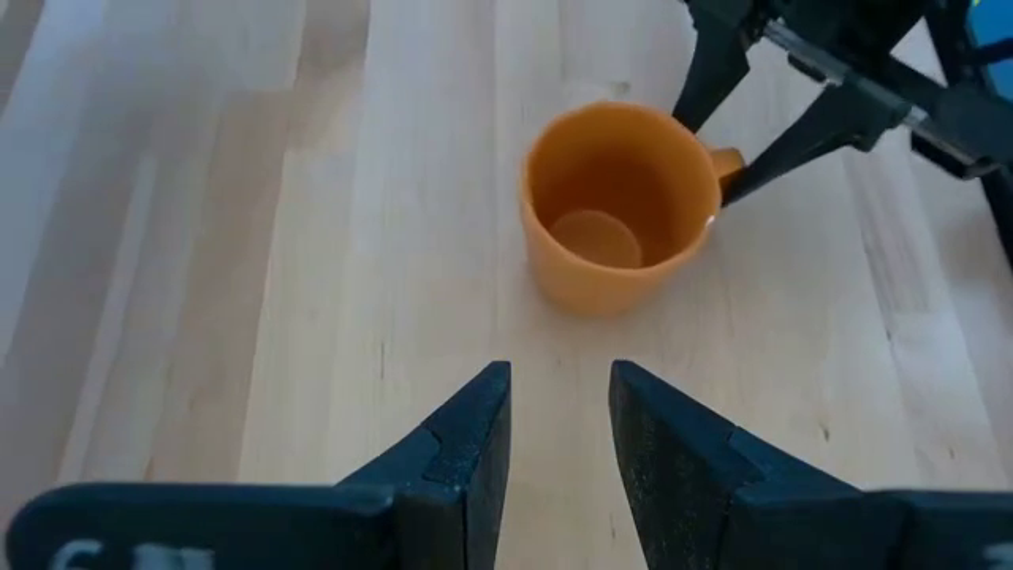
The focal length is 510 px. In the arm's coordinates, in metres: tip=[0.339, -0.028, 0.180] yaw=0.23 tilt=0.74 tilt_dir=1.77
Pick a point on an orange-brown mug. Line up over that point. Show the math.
Orange-brown mug: at (621, 176)
Spot straight below the gripper: (522, 455)
Error right in the picture ≈ 0.053 m
Error up in the picture ≈ 0.144 m
Picture right, in the arm's axes = (cos(yaw), sin(yaw)) = (cos(0.23), sin(0.23)) = (0.974, 0.228)
Picture up, in the arm's axes = (-sin(yaw), cos(yaw)) = (-0.228, 0.974)
Move = error right × picture right + error up × picture up = 0.053 × (0.974, 0.228) + 0.144 × (-0.228, 0.974) = (0.019, 0.152) m
Goal = tip + move = (0.339, -0.028) + (0.019, 0.152) = (0.358, 0.124) m
Length of the move = √(0.019² + 0.152²) = 0.153 m
Lined up to begin with (within 0.02 m)? 0.153 ≥ 0.02, so no
